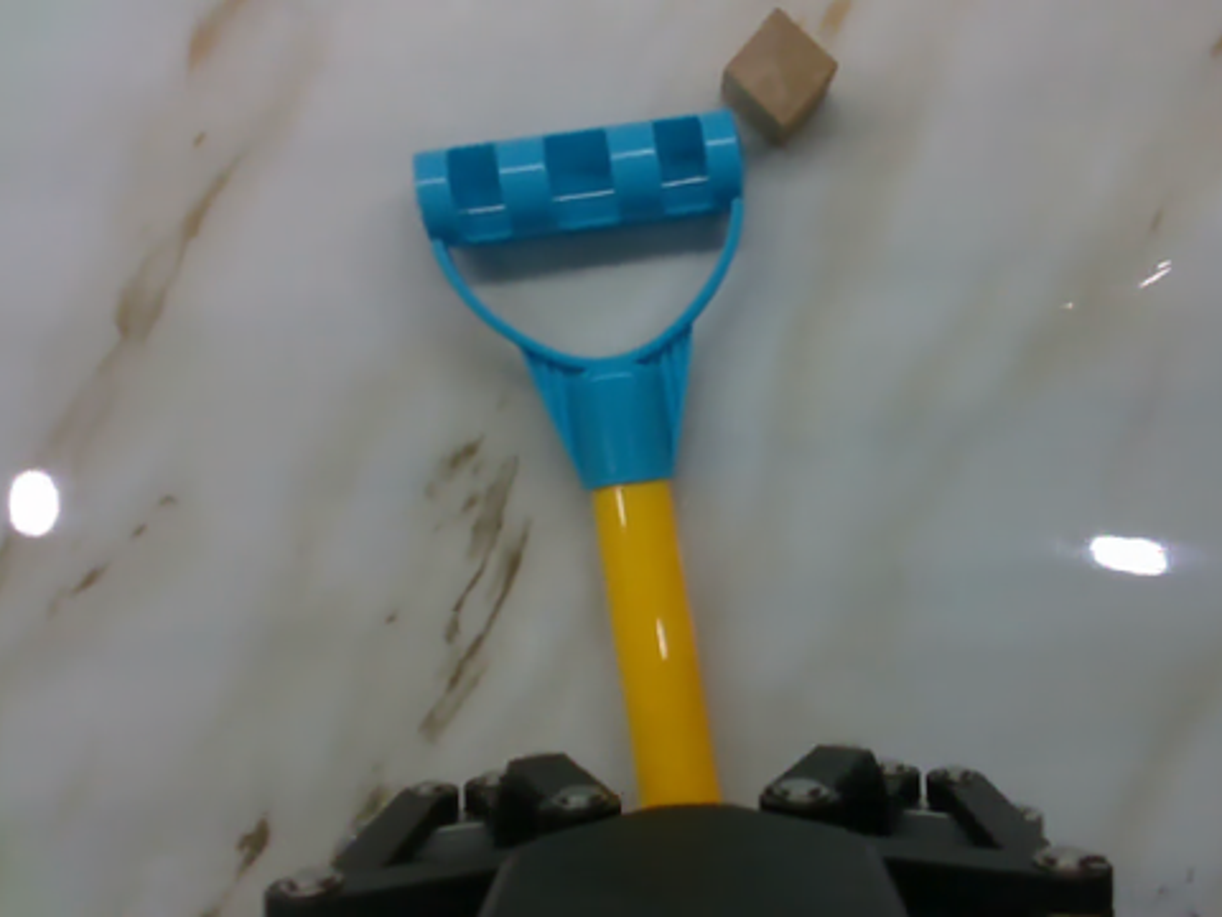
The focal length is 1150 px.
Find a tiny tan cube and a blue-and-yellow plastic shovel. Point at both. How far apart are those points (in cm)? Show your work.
Tiny tan cube: at (780, 72), depth ≈ 26.8 cm
Blue-and-yellow plastic shovel: at (637, 174), depth ≈ 26.4 cm
Difference in the image plane ≈ 4.1 cm
Depth difference = 26.8 - 26.4 = 0.4 cm
Total distance = √(difference in the image plane² + depth difference²) = √(4.1² + 0.4²) = 4.1 cm
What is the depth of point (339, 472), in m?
0.282
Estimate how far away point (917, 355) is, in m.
0.284
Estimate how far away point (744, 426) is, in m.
0.283
